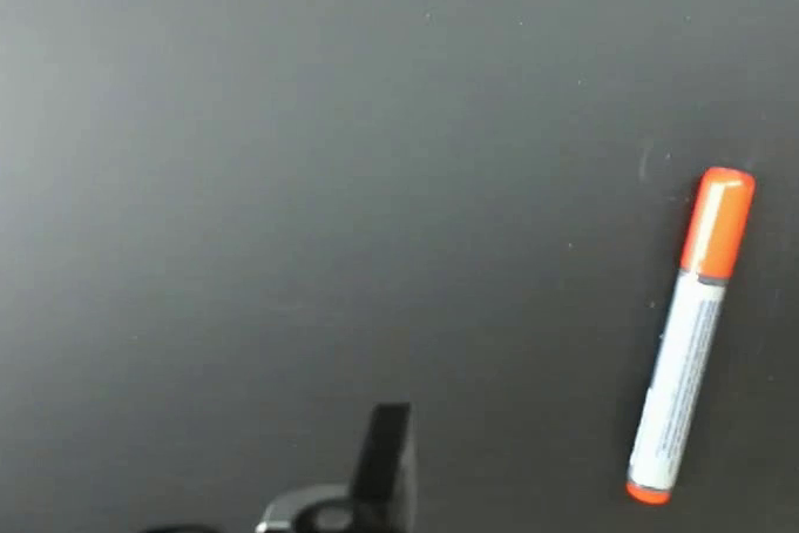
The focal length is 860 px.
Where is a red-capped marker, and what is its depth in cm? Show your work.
Position in the image: (686, 350)
Edges: (647, 503), (731, 169)
Size in the image = sqrt((731 - 647)**2 + (503 - 169)**2) = 344 px
Physical size ~ 13.6 cm
Depth = focal length * physical size / size in the image = 860 * 13.6 / 344 = 34.0 cm
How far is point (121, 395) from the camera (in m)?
0.331
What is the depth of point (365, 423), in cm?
33.9
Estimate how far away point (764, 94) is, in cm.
30.2
